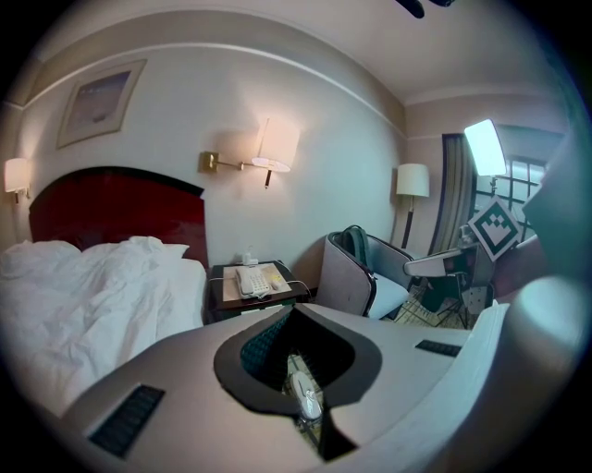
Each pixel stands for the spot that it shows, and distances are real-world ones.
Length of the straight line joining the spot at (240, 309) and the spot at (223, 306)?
About 8.1 cm.
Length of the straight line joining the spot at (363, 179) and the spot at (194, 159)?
About 150.2 cm.
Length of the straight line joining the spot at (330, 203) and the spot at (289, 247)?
About 53.6 cm.
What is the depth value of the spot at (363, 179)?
About 133.6 cm.
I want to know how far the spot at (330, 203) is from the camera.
About 121.7 cm.
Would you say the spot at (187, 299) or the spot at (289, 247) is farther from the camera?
The spot at (289, 247).
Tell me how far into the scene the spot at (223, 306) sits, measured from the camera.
About 55.9 cm.
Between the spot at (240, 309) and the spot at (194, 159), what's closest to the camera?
The spot at (240, 309).
